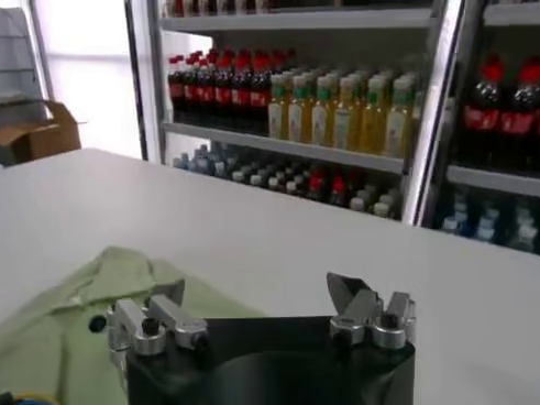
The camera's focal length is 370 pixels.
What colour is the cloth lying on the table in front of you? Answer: The cloth is light green.
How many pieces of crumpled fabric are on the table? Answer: There is one piece of crumpled fabric on the table.
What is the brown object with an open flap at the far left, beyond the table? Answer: It looks like an open cardboard box.
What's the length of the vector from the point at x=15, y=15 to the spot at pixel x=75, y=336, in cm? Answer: approx. 329.5 cm
